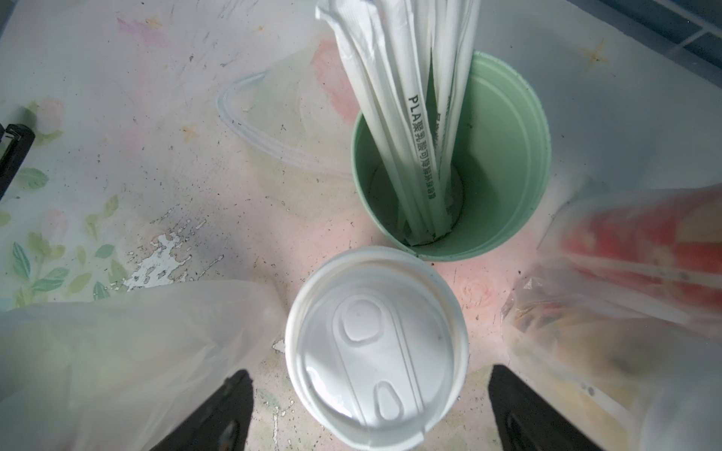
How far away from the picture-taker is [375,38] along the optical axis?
0.110m

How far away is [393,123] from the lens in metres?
0.143

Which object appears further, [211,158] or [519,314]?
[211,158]

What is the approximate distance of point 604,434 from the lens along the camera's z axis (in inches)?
5.79

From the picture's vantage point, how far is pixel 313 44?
0.991 ft

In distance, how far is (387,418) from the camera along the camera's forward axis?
0.111 metres

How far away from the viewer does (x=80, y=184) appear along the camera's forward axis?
12.79 inches

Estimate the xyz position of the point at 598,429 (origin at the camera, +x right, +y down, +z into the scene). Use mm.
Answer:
(141, 110, 152)

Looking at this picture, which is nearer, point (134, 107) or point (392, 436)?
point (392, 436)

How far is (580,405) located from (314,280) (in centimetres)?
19.4

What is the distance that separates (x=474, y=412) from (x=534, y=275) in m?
0.160

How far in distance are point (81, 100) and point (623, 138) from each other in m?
0.649

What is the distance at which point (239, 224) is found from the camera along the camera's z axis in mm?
309

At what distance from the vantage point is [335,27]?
10.1cm

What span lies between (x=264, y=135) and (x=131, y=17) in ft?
0.734

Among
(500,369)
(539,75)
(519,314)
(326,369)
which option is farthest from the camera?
(539,75)

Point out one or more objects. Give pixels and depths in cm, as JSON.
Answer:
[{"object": "mint-green cup", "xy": [507, 163], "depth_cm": 17.3}, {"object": "white straw wrapper", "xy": [420, 144], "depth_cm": 16.1}]

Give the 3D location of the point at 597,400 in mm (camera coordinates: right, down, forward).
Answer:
(140, 93, 151)
